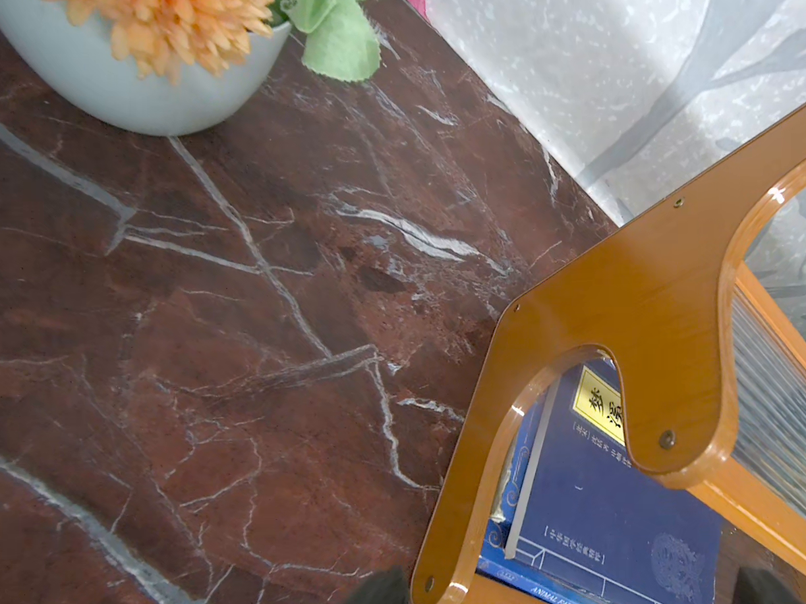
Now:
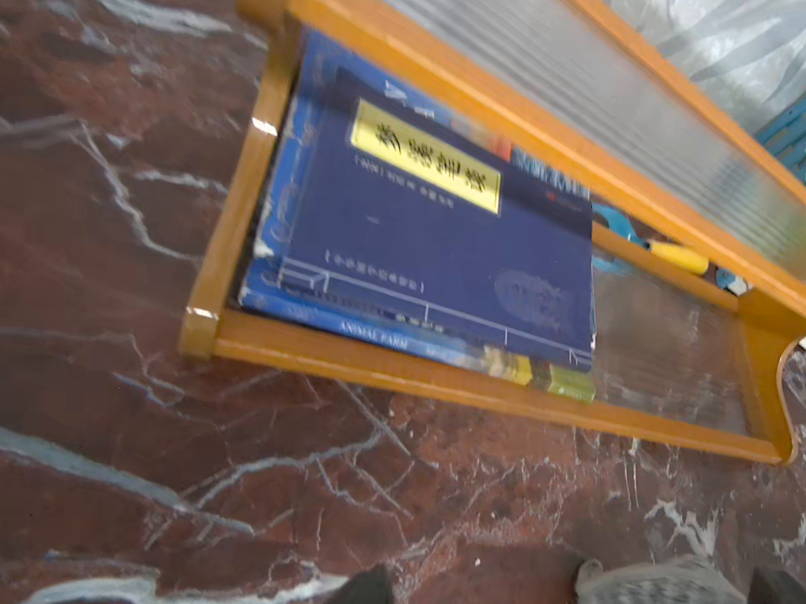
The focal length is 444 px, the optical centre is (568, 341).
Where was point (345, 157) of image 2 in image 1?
[567, 423]
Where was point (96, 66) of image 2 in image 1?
[391, 295]
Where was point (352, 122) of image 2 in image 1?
[576, 388]
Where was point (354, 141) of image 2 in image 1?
[575, 407]
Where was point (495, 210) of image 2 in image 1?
hidden
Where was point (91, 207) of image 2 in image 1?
[367, 436]
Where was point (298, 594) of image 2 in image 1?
out of view
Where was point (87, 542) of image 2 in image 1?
out of view
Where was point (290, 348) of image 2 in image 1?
out of view
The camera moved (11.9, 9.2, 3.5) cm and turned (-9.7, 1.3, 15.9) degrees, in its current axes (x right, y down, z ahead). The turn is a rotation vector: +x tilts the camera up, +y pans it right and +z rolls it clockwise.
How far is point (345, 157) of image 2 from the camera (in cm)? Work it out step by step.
Same point in image 1: (567, 423)
Lens distortion: small, but non-square pixels can throw off triangulation
Depth ≈ 23.6 cm
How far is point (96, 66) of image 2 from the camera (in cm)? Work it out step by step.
Same point in image 1: (391, 295)
Lens distortion: small, but non-square pixels can throw off triangulation
Depth ≈ 22.6 cm
